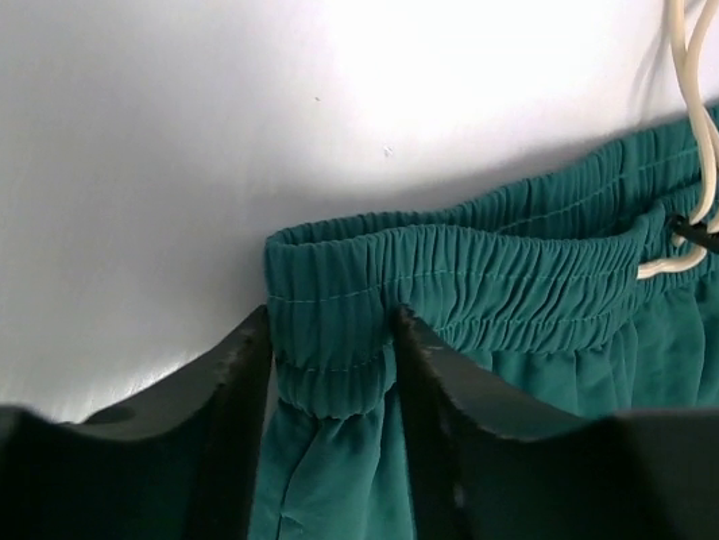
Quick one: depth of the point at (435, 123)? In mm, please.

Maybe 161 mm.

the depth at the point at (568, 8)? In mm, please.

Close to 176 mm.

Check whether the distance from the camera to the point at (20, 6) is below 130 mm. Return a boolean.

True

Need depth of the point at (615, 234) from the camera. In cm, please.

Depth: 20.6 cm.

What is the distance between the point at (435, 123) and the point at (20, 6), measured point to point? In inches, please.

~4.3 in

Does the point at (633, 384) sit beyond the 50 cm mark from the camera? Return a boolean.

False

